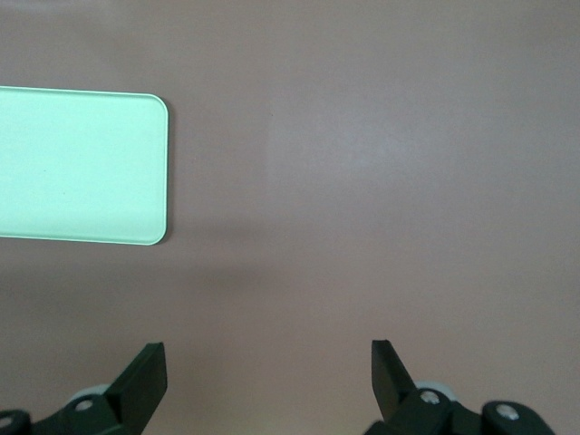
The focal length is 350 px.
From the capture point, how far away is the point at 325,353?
654 millimetres

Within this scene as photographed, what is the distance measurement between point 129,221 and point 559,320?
31.79 inches

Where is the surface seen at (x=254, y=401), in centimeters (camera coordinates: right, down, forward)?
(-7.3, 35.0, 66.6)

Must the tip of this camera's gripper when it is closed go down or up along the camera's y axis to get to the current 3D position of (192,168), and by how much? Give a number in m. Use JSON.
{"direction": "up", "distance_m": 0.150}

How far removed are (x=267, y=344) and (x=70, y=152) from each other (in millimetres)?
499

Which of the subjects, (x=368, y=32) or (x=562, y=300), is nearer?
(x=368, y=32)

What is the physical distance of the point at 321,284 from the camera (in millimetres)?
640

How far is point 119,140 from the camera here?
619 millimetres

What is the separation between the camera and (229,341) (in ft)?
2.148

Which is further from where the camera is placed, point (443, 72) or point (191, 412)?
point (191, 412)

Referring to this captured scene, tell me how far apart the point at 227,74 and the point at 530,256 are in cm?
62.9

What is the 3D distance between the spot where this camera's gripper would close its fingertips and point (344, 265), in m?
0.485

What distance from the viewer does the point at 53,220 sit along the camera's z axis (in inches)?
24.95

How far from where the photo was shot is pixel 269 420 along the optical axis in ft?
2.197

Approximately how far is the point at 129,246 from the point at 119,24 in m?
0.387

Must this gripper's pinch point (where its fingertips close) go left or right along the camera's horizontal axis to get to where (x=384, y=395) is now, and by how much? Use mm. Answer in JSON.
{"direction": "right", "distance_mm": 45}

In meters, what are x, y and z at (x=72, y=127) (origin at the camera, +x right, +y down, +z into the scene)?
(-0.389, -0.163, 0.616)

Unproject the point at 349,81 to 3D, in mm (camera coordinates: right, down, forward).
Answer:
(98, -238, 602)

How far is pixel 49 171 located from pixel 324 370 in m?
0.621

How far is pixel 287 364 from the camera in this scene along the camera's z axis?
0.657 metres

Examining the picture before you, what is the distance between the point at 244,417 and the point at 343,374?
0.208 metres

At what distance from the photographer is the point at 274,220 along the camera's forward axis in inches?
24.81

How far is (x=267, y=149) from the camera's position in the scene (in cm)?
61.7

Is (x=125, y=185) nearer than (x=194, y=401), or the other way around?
(x=125, y=185)

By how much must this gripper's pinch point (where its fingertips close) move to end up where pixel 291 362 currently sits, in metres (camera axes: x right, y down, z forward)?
(0.009, 0.211, 0.493)
